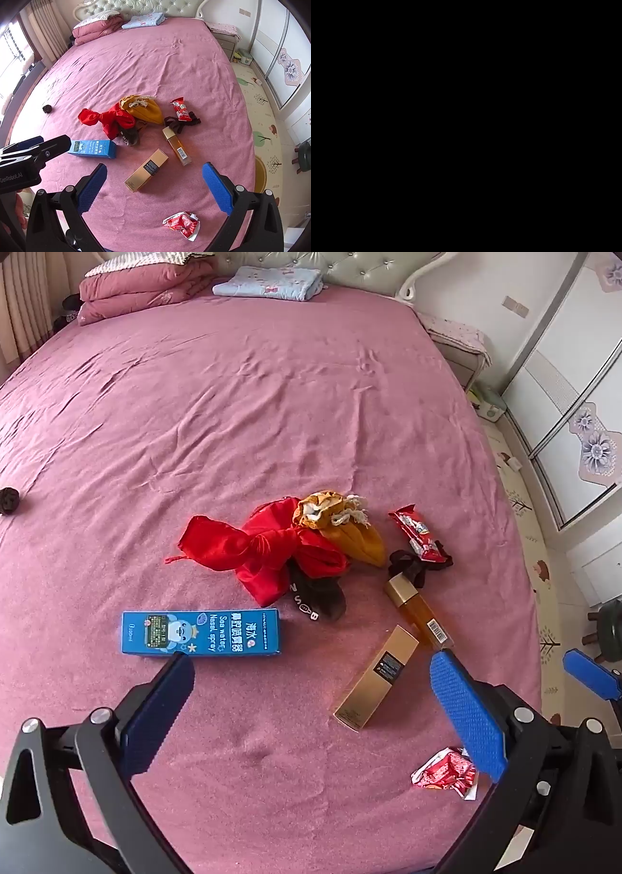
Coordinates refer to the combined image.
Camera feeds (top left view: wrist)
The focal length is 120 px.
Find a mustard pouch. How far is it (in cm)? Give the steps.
Position in the image: (146, 111)
Edge pixels: (119, 103), (161, 111)
Span in pixels = sqrt((161 - 119)^2 + (111 - 103)^2) = 43 px
Physical span: about 12.9 cm
Depth = focal length * physical span / span in pixels = 120 * 12.9 / 43 = 36.0 cm
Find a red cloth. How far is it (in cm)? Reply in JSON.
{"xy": [109, 120], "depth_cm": 30.5}
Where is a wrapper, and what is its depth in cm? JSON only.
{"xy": [182, 225], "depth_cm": 20.8}
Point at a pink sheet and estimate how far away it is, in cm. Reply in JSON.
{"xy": [155, 64], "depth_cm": 52.2}
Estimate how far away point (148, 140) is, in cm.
35.1
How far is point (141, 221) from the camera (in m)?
0.245
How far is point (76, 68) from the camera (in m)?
0.690
